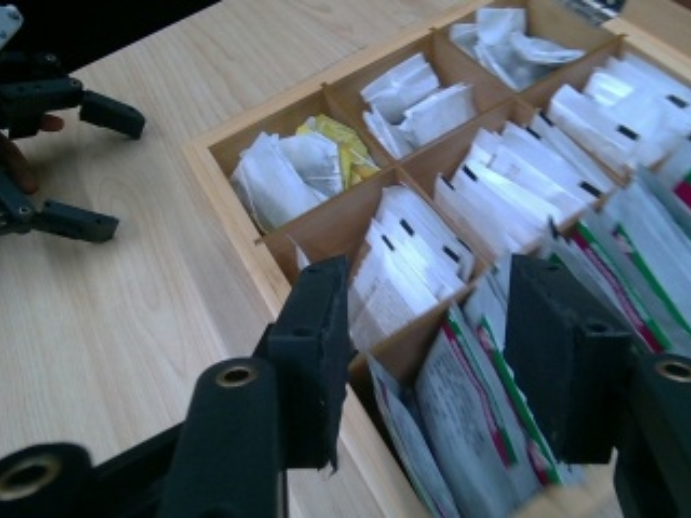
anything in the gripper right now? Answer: Nothing visible between the jaws
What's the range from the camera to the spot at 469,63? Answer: 24.3 cm
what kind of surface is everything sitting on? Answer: It's a light wood-grain tabletop.
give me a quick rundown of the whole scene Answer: A divided wooden box full of small packets, mostly white with some grey ones edged in green and pink, sits on a pale wood-look table. Two black gripper jaws are in the foreground over the box. Another black gripper is at the left edge, with what looks like part of a person's hand behind it.
